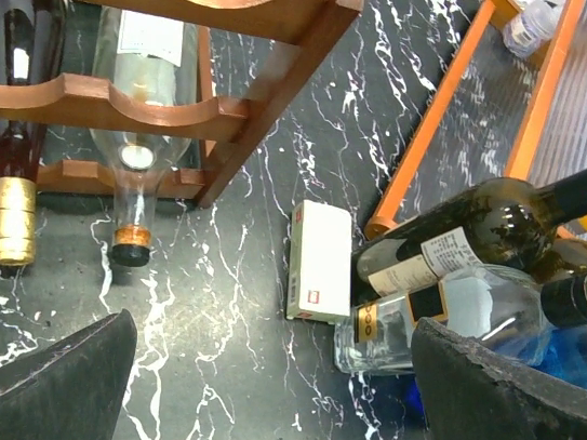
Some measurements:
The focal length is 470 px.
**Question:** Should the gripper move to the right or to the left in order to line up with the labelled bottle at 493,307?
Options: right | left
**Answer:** right

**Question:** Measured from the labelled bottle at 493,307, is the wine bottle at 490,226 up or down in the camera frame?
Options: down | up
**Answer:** up

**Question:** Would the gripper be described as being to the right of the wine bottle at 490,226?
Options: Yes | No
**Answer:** No

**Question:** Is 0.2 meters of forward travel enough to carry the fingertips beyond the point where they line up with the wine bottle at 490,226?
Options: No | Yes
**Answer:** Yes

